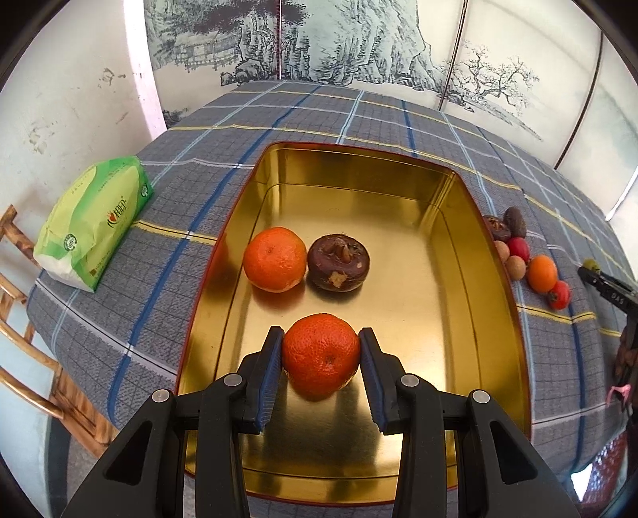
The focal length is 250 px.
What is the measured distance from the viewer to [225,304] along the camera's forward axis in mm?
145

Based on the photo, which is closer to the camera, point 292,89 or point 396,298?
point 396,298

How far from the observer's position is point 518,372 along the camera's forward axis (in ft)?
0.316

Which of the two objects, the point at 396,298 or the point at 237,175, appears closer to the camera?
the point at 396,298

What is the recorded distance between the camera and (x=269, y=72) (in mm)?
545

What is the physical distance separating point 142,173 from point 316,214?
187 millimetres

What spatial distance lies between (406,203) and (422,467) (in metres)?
0.224

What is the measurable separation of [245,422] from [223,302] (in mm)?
90

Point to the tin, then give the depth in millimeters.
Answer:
(495,255), 138 millimeters

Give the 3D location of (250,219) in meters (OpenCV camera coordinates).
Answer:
(-0.052, -0.037, 0.175)

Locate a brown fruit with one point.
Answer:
(338, 262)

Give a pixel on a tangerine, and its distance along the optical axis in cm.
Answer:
(321, 355), 10.0 cm

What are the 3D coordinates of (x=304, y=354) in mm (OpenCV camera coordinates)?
(-7, 36, 100)

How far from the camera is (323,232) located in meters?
0.198

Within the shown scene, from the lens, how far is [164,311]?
0.150 meters

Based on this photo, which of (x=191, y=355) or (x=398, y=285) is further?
(x=398, y=285)

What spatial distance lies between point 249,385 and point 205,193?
20.8 cm

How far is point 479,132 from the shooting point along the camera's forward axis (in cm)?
43.1

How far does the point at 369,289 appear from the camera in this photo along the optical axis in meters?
0.171

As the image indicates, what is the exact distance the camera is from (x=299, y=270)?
0.485 feet
